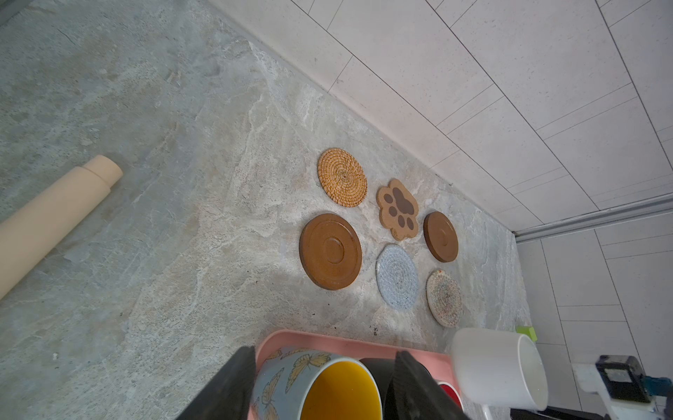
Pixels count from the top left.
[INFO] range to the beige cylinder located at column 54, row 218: 198 mm
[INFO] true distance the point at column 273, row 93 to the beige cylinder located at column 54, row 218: 316 mm
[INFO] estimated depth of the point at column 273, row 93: 397 mm
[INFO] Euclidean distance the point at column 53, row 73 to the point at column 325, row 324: 410 mm
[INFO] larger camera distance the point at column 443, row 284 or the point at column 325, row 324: the point at column 443, row 284
